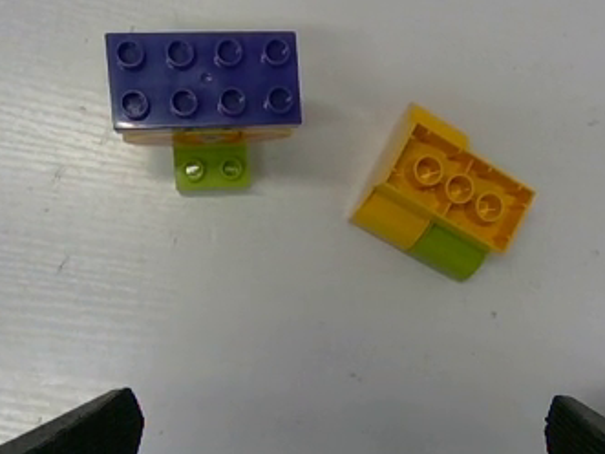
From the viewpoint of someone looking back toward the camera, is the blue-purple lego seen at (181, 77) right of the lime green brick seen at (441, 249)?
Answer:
Yes
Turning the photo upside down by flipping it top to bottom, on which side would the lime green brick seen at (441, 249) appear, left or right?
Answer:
Right
